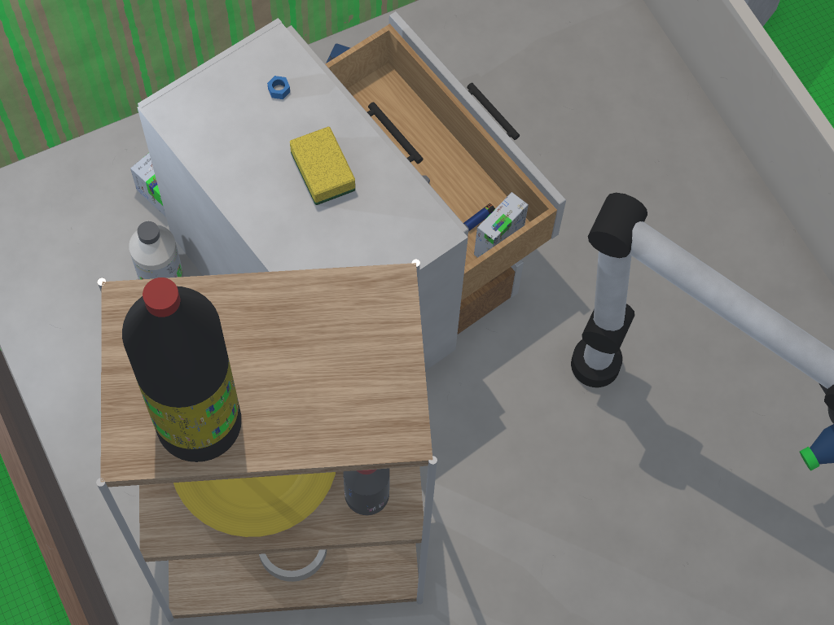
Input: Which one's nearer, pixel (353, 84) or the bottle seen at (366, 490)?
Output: The bottle seen at (366, 490) is nearer.
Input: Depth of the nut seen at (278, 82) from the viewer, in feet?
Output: Somewhere near 6.7 feet.
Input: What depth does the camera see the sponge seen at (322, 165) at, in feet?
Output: It's roughly 6.5 feet from the lens.
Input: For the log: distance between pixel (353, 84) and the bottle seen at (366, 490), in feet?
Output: The distance is about 2.5 feet.
